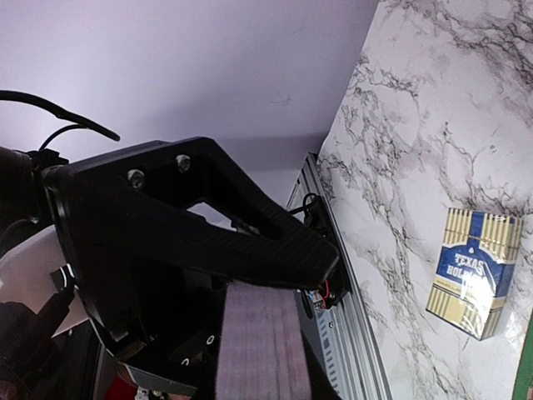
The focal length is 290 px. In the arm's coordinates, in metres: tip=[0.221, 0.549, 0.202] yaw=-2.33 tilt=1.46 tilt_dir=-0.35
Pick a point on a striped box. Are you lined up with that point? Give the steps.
Striped box: at (481, 241)
Where the gripper would land, going straight down: (517, 314)
Gap right in the image ≈ 0.002 m
Gap up in the image ≈ 0.059 m
Image right, in the arm's axes = (cos(yaw), sin(yaw)) = (cos(-2.33), sin(-2.33)) = (-0.688, -0.725)
Image up, in the arm's axes = (-sin(yaw), cos(yaw)) = (0.725, -0.688)
Move = gap right · image right + gap up · image up = 0.002 · (-0.688, -0.725) + 0.059 · (0.725, -0.688) = (0.041, -0.042) m
Target = tip + move = (0.221, 0.549) + (0.041, -0.042) = (0.262, 0.507) m
Distance to move = √(0.041² + (-0.042)²) = 0.059 m
Lined up (within 0.02 m)? 0.059 ≥ 0.02, so no
